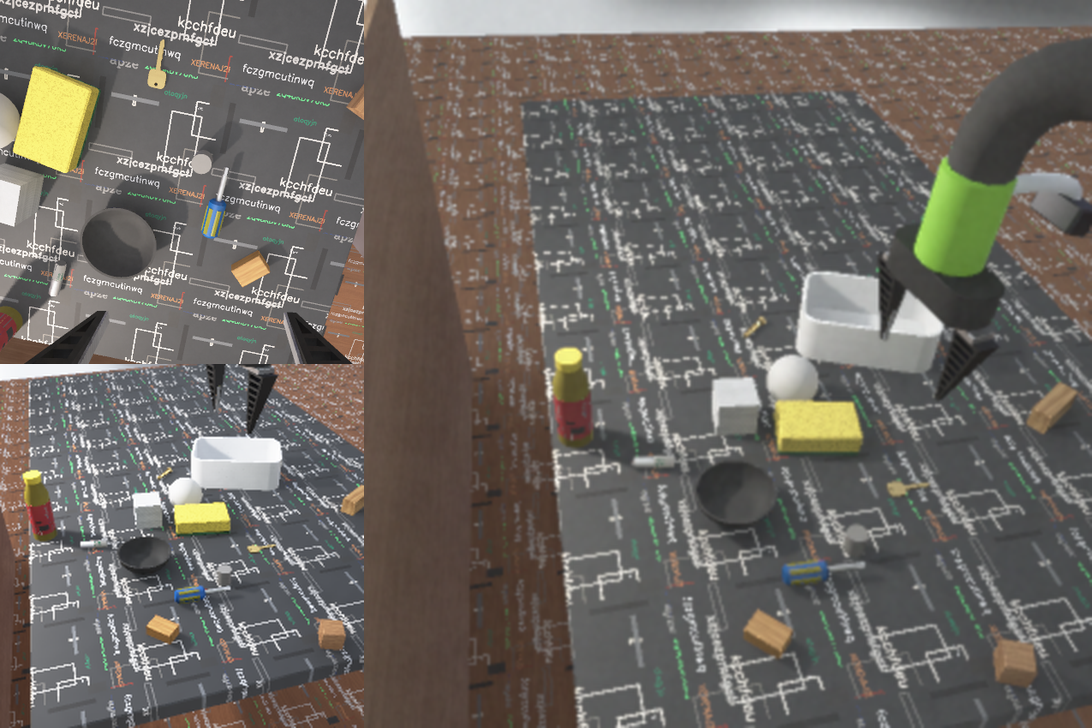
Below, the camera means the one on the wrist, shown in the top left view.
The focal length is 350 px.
### Where does the key sit relative to the end effector, in its frame, along all three axes, in centimeters?
Left 6.2 cm, then up 12.7 cm, then forward 29.0 cm.

### If I'm looking through this camera, how far away is the block at (x=250, y=268), in centimeters?
45.1 cm.

### Relative to the gripper's current aim, how far over and up or down is the sponge at (x=56, y=119), in centimeters?
Left 17.6 cm, then up 7.4 cm.

### How much left-right adjustment before the fingers are lined up with the bowl, in centimeters?
Left 12.4 cm.

